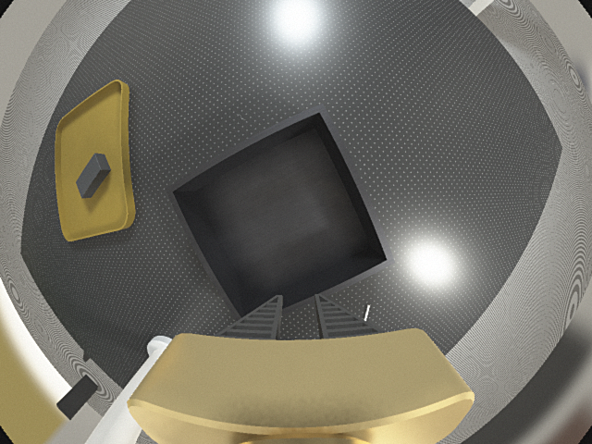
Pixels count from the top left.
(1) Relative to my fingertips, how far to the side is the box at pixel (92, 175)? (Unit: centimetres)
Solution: That's 34.3 centimetres left.
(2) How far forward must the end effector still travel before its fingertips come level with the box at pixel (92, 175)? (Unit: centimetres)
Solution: 12.2 centimetres forward.
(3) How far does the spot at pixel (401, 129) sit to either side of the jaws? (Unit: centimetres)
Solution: Around 15.0 centimetres right.
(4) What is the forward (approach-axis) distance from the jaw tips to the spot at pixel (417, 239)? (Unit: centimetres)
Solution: Something like 14.5 centimetres.
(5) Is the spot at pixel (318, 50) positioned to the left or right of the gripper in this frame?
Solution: The answer is right.
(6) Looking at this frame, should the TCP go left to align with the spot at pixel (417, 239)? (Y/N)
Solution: N
